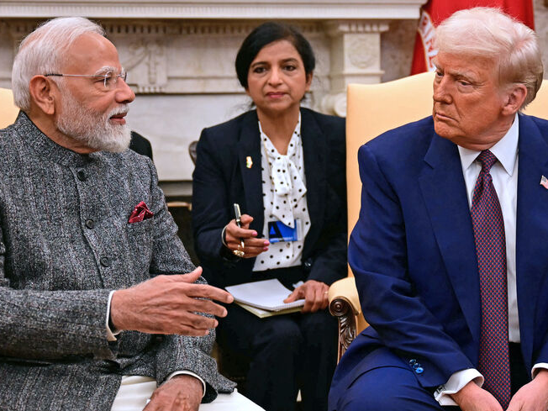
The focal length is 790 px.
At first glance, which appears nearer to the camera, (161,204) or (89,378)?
(89,378)

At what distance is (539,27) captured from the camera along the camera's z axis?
479 centimetres

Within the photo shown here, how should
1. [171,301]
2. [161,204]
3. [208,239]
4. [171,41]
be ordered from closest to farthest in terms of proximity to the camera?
[171,301] < [161,204] < [208,239] < [171,41]

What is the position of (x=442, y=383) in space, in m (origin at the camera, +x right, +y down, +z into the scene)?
(0.41, 0.44, 1.94)

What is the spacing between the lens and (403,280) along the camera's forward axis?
2106 millimetres

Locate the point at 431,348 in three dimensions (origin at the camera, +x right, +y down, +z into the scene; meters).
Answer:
(0.39, 0.36, 1.97)

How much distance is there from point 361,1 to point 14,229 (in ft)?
10.0

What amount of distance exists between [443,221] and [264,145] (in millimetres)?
1158

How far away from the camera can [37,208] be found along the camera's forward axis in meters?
1.98

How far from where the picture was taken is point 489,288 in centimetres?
205

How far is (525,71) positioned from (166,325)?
1173 mm

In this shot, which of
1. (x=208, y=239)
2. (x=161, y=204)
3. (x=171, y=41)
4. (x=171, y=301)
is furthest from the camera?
(x=171, y=41)

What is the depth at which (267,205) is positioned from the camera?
9.91 feet

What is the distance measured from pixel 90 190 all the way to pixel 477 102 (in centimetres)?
106

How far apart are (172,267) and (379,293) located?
60 cm

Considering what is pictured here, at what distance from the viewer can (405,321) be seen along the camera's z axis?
6.63 feet

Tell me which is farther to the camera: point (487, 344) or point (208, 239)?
point (208, 239)

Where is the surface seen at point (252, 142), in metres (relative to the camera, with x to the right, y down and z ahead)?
(-0.08, -0.24, 3.07)

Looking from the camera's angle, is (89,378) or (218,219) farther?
(218,219)

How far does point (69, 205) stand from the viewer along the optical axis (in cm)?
204

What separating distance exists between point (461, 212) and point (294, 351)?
92cm

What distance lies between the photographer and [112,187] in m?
2.14

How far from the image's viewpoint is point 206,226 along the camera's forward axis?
2952 mm
